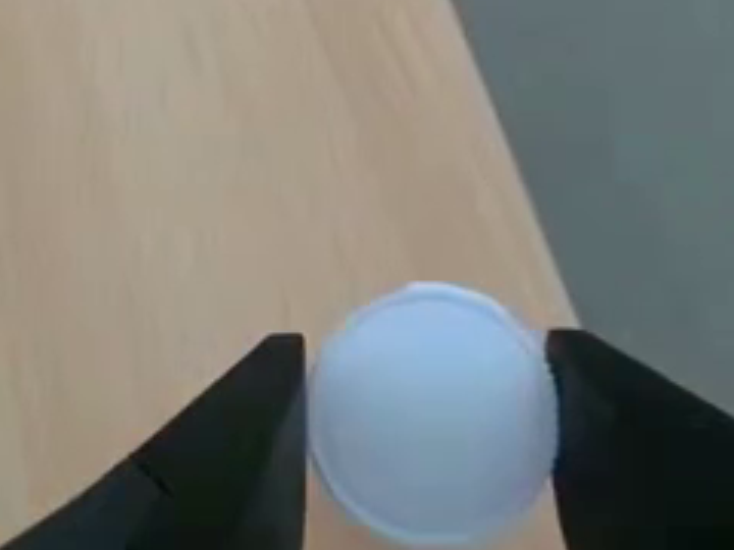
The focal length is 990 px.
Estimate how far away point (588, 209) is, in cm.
112.7
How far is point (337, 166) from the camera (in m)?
0.175
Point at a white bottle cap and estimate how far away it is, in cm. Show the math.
Location: (432, 398)
Endpoints: (432, 285), (432, 545)
Apparent size = 545 - 285 = 260 px
Real size ~ 2.7 cm
Distance from the camera = focal length * real size / apparent size = 990 * 2.7 / 260 = 10.3 cm
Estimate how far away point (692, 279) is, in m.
1.110
